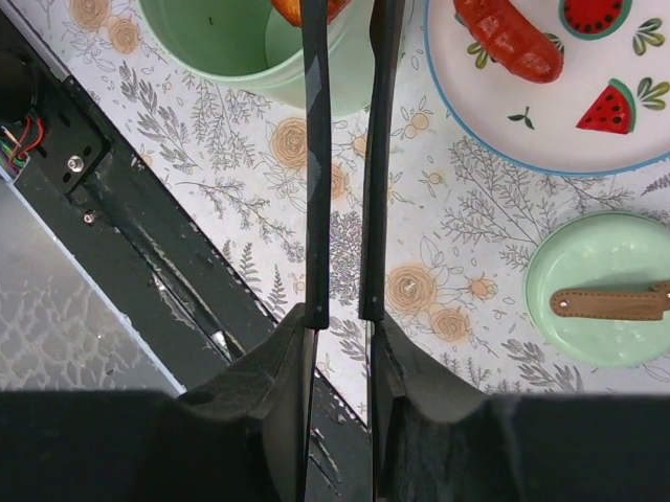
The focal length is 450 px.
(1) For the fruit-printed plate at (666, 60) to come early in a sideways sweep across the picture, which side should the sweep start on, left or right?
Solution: Right.
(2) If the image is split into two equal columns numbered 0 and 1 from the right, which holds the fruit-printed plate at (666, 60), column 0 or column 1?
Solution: Column 0.
